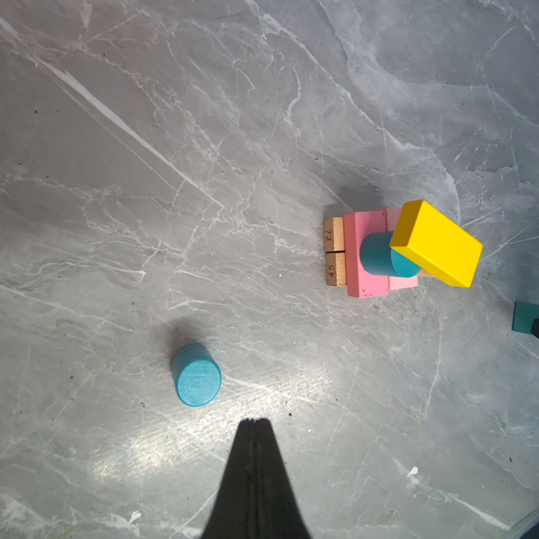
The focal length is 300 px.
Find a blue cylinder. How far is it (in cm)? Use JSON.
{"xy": [195, 369], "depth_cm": 18.4}
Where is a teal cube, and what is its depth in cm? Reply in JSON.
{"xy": [527, 311], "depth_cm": 32.6}
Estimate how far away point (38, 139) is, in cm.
17.9
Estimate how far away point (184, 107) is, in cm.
20.8
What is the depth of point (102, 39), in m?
0.190
